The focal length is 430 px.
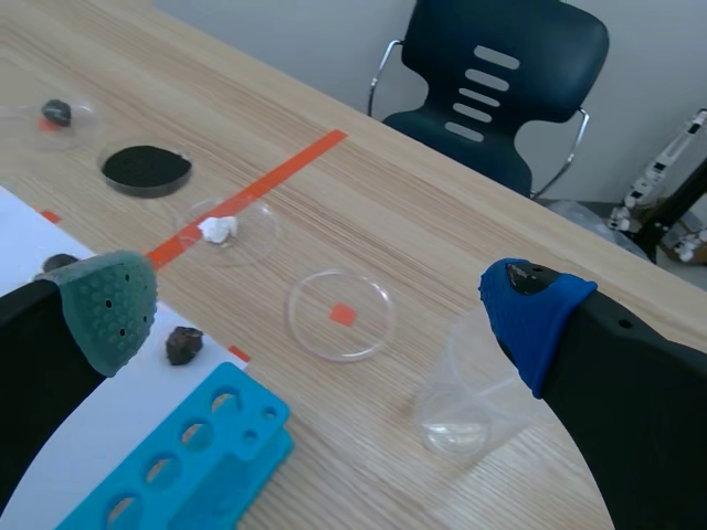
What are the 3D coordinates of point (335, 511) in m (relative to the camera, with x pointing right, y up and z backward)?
(-0.016, -0.161, -0.276)

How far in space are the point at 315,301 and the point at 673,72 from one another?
1.547 m

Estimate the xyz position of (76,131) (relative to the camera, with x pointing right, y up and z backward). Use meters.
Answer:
(-0.305, 0.141, -0.459)

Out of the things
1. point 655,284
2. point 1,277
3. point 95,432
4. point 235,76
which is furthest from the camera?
point 235,76

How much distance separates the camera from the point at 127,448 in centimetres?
27.4

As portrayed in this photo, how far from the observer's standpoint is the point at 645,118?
1.486 meters

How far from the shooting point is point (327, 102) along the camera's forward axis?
0.605m

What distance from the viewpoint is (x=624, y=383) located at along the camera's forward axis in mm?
74

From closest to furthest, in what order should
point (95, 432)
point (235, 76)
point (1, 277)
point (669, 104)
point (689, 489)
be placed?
1. point (689, 489)
2. point (95, 432)
3. point (1, 277)
4. point (235, 76)
5. point (669, 104)

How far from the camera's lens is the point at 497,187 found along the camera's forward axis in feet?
1.827

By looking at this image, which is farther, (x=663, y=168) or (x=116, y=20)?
(x=663, y=168)

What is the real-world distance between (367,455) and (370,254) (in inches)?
7.60

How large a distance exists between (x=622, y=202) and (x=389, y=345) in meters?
1.697

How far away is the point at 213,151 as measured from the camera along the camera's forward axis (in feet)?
1.591

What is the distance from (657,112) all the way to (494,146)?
74.3 centimetres

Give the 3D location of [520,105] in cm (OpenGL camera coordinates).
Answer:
(40.0, 39.3, -107.1)

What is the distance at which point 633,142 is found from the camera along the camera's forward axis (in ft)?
5.157

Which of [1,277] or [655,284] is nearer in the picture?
[1,277]

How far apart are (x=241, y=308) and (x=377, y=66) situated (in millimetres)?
1201

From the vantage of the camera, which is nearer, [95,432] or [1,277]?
[95,432]

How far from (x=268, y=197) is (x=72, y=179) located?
18.8cm

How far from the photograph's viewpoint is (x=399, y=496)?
0.290 metres

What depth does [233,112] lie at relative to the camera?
1.784 feet
